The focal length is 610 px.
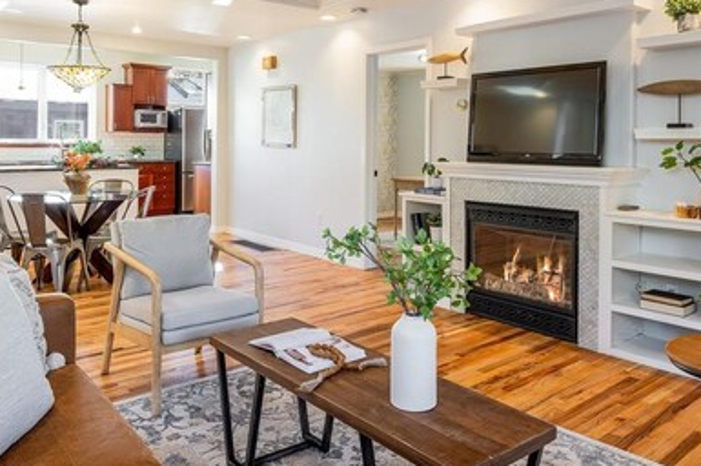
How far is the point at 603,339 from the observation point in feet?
12.3

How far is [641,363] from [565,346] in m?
0.45

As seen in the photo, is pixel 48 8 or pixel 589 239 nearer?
pixel 589 239

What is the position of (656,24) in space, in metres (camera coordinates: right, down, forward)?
(1.92, -1.31, 3.67)

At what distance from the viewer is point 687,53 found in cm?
357

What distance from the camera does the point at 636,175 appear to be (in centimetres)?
382

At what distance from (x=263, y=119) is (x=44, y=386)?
19.2 feet

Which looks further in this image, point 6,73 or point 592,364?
point 6,73

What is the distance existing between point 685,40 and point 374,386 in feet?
9.33

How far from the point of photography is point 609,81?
390 cm

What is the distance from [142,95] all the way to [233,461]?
772 cm

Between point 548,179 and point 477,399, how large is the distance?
2.46 metres

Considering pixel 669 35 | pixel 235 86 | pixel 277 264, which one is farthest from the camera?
pixel 235 86

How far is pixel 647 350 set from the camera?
12.2ft

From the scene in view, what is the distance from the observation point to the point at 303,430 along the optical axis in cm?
262

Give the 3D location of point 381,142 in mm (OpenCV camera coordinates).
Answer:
(498, -1457, 9600)

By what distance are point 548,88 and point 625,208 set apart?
97cm

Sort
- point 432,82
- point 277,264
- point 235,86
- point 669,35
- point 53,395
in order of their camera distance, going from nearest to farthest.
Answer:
1. point 53,395
2. point 669,35
3. point 432,82
4. point 277,264
5. point 235,86

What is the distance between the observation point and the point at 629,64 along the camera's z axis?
378cm

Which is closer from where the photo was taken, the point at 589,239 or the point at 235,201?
the point at 589,239

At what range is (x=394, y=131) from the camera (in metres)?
9.71

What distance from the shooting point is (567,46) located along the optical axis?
409 cm

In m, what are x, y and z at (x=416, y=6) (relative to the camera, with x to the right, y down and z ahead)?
(0.59, -2.03, 5.25)
